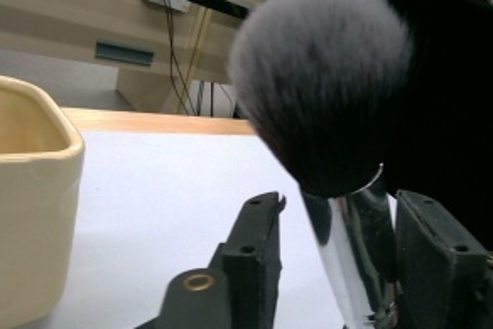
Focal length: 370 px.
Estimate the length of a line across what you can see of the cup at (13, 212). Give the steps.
True size ≈ 12.9 cm
Edges: (13, 78), (13, 328)
Size in pixels = 328 − 78 = 250 px
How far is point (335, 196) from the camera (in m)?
0.08
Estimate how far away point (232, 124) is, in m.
0.61
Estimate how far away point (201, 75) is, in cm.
163.2
